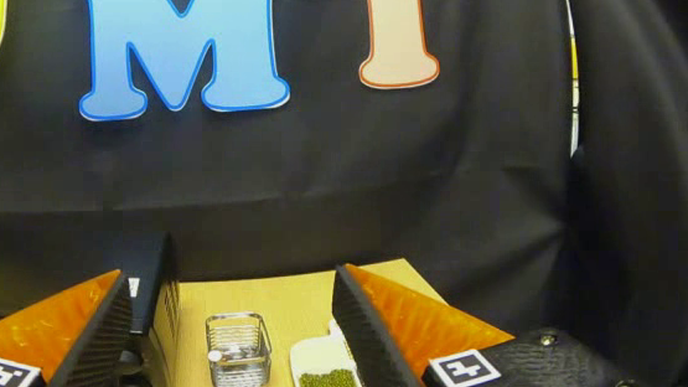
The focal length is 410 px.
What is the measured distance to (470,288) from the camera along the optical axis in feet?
2.658

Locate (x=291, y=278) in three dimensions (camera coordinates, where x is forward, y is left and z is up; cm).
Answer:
(69.8, 8.5, -17.4)

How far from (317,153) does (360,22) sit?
25.7cm

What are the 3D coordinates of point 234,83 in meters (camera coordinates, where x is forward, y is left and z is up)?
(0.568, 0.165, 0.190)

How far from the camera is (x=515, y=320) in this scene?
2.652ft

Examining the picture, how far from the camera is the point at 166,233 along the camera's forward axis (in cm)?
49.4

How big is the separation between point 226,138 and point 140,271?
286mm

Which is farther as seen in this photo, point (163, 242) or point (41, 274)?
point (163, 242)

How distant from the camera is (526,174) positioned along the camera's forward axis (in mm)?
767

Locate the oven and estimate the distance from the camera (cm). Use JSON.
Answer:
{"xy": [148, 326], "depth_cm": 32.6}

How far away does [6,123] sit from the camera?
45.0 centimetres

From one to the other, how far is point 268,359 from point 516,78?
68.5 cm

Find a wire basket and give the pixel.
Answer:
(237, 352)

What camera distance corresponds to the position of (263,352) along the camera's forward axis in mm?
460

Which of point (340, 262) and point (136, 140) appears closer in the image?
point (136, 140)

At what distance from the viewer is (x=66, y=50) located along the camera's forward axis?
1.475ft

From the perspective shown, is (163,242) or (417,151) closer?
(163,242)

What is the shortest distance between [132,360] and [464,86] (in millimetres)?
709

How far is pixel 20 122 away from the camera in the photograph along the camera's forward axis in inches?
18.08
